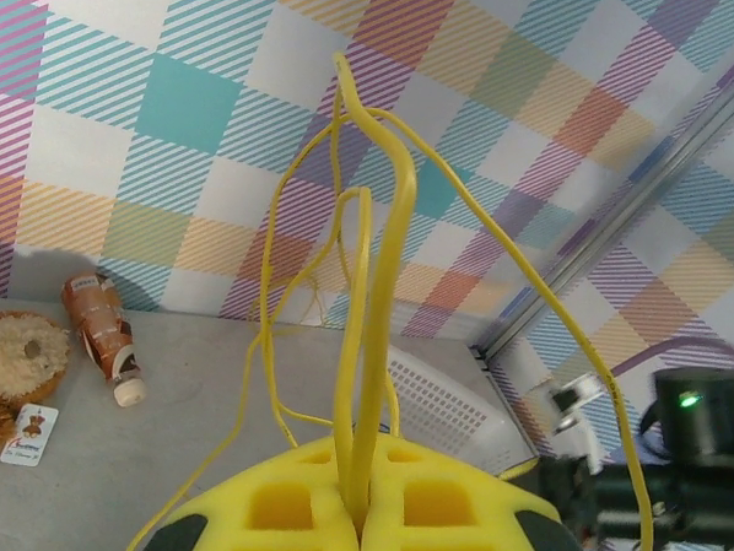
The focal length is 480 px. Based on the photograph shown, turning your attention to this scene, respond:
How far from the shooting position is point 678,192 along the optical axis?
0.811 metres

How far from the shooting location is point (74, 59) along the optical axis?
16.90 inches

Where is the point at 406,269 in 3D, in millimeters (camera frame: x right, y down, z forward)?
(65, -10, 796)

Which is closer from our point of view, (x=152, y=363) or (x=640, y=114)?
(x=152, y=363)

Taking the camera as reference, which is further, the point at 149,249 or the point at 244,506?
the point at 149,249

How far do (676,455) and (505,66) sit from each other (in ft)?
1.498

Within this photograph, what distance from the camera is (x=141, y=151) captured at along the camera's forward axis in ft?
1.673

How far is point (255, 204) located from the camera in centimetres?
60.7

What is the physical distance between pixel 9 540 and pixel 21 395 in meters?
0.123

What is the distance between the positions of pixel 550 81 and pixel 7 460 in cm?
74.1

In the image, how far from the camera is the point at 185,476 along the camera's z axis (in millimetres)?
516

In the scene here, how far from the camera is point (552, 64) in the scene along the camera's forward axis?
24.08 inches

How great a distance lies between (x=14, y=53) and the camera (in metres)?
0.410

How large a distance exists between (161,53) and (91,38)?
0.193ft

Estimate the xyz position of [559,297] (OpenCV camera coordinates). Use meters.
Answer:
(0.375, 0.043, 0.951)

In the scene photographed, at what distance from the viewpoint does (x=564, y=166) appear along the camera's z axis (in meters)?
0.752

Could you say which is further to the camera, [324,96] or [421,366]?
[421,366]
